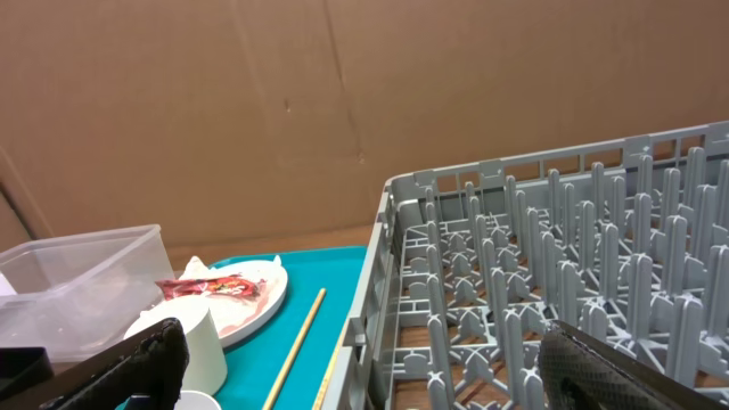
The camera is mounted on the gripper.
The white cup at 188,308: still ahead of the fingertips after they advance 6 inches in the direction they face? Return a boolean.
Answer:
True
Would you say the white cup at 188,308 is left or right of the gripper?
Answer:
Left.
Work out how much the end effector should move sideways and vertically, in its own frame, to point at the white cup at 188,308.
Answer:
6.7 inches to the left, 6.8 inches down.
